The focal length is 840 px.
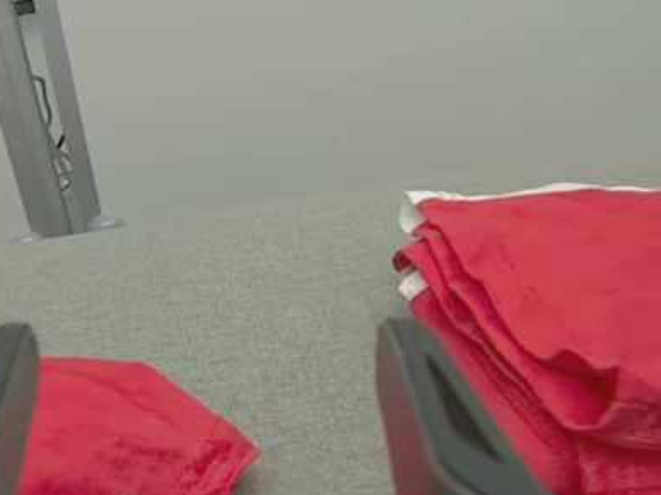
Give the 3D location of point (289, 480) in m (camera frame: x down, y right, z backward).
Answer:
(0.070, -0.013, -0.259)

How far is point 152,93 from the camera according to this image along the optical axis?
68.9cm

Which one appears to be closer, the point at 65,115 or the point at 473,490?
the point at 473,490

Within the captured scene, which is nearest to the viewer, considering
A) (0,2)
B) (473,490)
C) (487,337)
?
(473,490)

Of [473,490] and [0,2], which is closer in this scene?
[473,490]

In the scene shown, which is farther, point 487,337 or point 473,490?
point 487,337

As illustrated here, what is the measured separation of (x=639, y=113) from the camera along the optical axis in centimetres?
79.2

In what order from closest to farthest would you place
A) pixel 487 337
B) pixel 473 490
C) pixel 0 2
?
pixel 473 490 → pixel 487 337 → pixel 0 2

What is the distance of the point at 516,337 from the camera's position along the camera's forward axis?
257 millimetres

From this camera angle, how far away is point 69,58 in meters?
0.659

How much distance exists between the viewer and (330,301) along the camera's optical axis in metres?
0.349

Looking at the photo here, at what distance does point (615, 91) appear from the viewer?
0.776 meters

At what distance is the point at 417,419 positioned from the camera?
9.2 centimetres

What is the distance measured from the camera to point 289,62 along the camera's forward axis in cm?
70.1

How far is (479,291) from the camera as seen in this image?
0.286 metres

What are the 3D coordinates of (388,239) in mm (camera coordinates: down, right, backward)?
(-3, 25, -393)

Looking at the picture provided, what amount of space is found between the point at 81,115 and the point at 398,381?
637 mm

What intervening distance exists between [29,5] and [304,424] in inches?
19.36

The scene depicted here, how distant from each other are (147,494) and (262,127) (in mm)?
524

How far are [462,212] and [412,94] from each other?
42.8cm

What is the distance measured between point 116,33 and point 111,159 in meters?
0.111

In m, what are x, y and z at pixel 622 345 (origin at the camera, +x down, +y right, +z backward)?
(0.028, 0.082, -0.261)

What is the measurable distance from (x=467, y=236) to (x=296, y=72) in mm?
430
